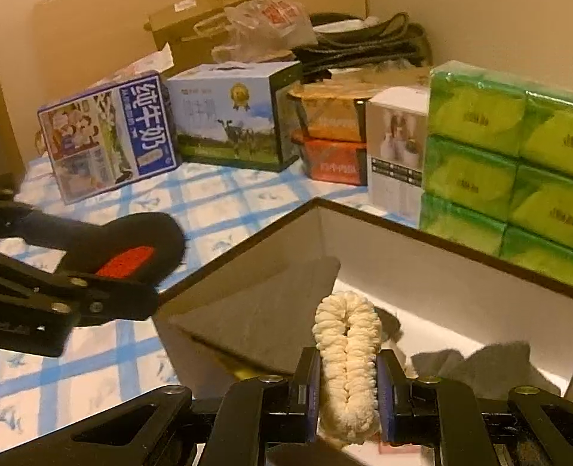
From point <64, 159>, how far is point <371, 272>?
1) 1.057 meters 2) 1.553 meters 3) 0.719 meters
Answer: 3) 0.719 meters
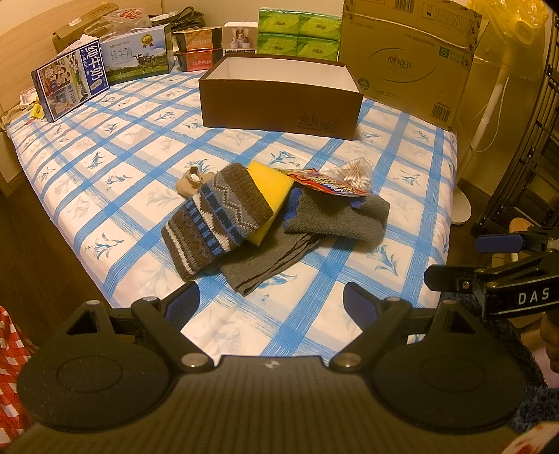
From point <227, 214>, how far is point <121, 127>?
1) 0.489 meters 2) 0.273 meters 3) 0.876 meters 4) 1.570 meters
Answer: 1) 0.489 meters
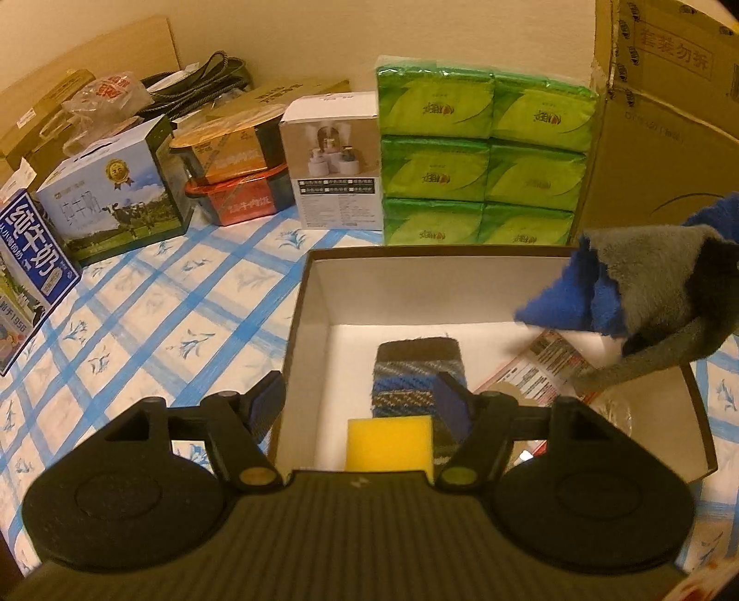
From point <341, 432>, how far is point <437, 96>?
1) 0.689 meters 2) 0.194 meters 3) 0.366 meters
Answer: 3) 0.366 meters
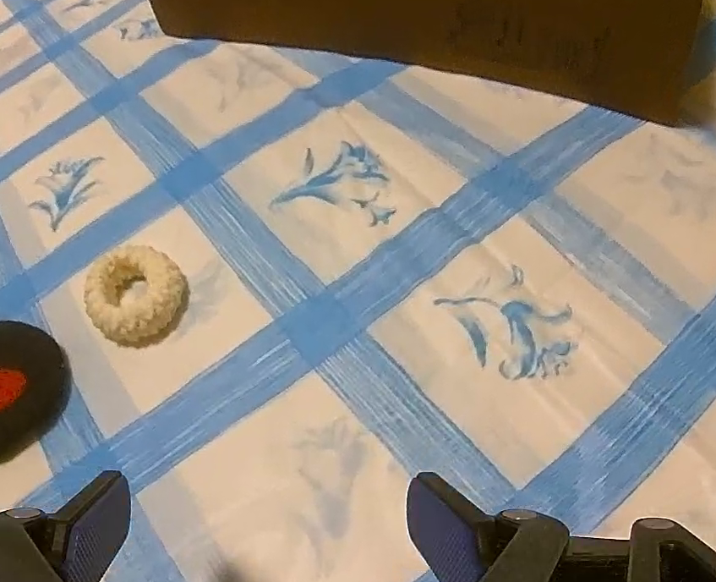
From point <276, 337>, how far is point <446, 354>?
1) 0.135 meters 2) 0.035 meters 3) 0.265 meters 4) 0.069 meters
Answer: 4) 0.069 meters
